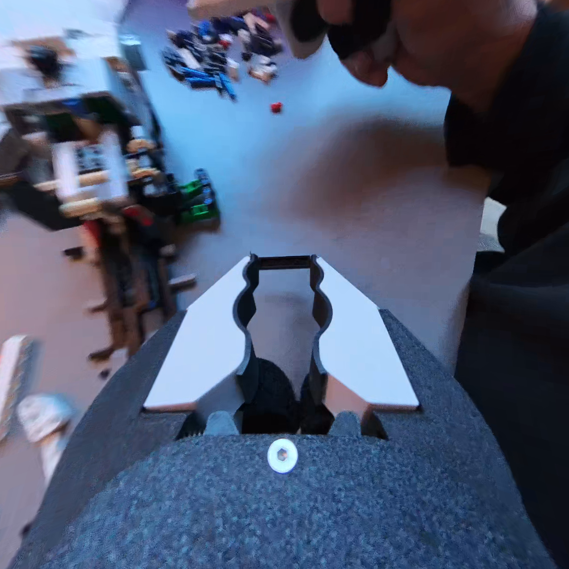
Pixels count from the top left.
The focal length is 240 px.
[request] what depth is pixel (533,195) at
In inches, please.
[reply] 8.0 inches or so.
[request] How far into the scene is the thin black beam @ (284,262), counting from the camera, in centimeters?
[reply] It's about 14.9 centimeters away.
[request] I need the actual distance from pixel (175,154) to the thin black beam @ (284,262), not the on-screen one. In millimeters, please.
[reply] My estimate is 137 millimeters.
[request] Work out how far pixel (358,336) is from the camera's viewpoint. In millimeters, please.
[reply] 83 millimeters, roughly.
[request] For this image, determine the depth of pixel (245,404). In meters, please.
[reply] Pixel (245,404) sits about 0.146 meters away.
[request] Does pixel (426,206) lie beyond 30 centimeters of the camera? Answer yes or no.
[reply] No
